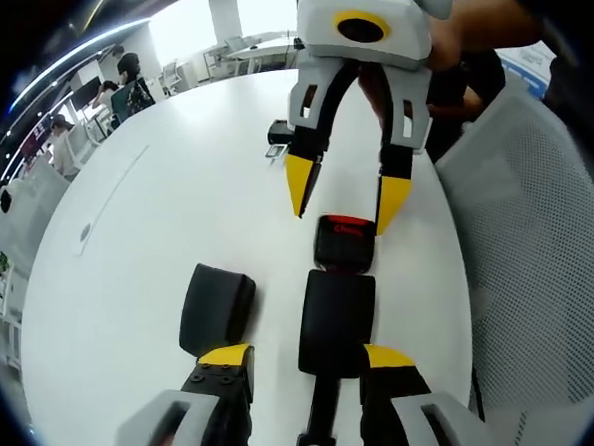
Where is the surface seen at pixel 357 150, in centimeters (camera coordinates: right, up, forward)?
(8.1, 10.1, 27.0)

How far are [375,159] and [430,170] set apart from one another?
3.17 inches

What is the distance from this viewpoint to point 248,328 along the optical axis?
0.508 feet

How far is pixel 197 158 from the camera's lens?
0.300 m

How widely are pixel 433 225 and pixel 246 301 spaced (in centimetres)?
20.0

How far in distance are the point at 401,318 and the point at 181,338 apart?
0.181 m

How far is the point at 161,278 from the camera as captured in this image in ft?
0.615

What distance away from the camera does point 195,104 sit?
477 millimetres

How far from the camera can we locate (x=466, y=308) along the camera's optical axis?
13.9cm

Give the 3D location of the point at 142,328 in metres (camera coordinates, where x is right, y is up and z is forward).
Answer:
(-0.163, -0.104, 0.156)

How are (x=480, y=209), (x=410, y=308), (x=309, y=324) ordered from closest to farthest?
1. (x=309, y=324)
2. (x=410, y=308)
3. (x=480, y=209)

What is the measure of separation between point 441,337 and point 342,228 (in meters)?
0.132

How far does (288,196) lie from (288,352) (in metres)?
0.157

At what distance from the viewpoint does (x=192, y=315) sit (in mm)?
135

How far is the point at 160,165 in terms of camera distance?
31.1cm

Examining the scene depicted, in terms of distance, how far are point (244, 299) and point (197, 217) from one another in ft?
0.417

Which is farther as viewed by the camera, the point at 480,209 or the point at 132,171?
the point at 132,171

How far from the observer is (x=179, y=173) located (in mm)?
285

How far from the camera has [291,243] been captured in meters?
0.197

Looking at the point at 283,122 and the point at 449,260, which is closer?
the point at 449,260

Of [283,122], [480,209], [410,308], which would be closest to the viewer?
[410,308]

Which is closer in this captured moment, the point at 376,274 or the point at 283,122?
the point at 376,274

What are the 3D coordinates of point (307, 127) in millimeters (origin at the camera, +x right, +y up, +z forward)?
(7, 70, 144)
